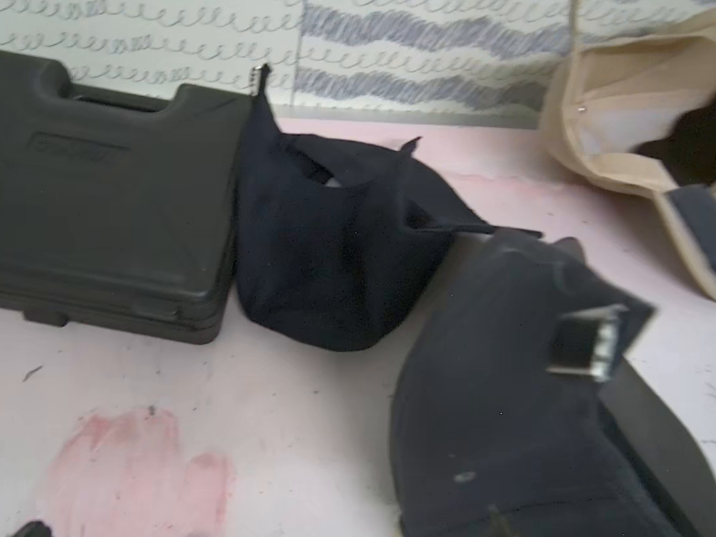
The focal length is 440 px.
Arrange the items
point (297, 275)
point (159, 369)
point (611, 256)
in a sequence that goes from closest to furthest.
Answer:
1. point (159, 369)
2. point (297, 275)
3. point (611, 256)

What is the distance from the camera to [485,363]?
177mm

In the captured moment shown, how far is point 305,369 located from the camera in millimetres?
301

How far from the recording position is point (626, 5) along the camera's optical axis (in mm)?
473

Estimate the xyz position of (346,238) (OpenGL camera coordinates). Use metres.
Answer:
(-0.012, 0.019, -0.319)

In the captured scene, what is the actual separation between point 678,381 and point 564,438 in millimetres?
262

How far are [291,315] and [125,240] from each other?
4.53 inches

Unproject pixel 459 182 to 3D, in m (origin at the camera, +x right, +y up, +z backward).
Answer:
(0.086, 0.073, -0.438)

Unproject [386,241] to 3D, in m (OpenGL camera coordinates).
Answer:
(0.012, 0.013, -0.248)

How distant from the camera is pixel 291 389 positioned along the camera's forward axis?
290mm

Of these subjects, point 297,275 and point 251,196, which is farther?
point 297,275

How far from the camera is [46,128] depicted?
278mm

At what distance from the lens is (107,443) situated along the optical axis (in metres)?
0.241

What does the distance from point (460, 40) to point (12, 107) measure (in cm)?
39.3

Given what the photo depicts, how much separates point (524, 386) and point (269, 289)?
0.582 feet

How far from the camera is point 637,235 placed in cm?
45.0

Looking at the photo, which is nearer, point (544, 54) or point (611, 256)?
point (611, 256)

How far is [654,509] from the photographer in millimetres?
159

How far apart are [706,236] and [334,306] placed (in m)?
0.181

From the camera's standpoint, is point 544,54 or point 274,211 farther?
point 544,54

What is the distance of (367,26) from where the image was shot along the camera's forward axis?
0.433m

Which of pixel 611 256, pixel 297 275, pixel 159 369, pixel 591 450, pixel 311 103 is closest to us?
pixel 591 450

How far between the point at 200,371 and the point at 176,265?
0.244ft
